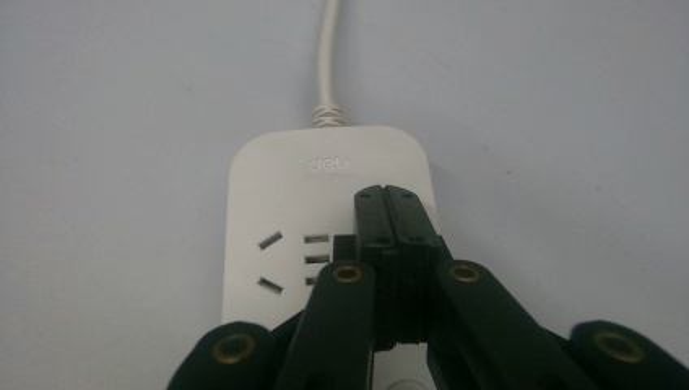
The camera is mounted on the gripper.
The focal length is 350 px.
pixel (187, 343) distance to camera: 12.8 centimeters.
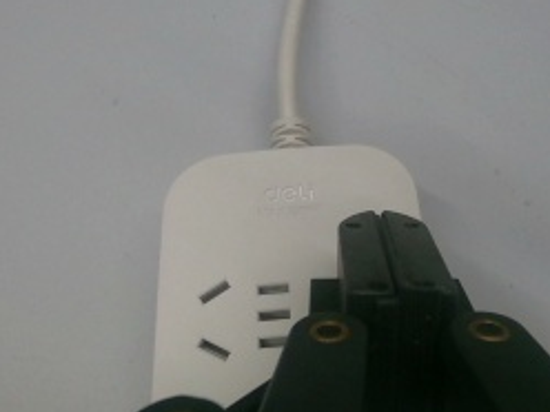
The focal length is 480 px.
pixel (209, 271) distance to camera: 12.6 centimeters.
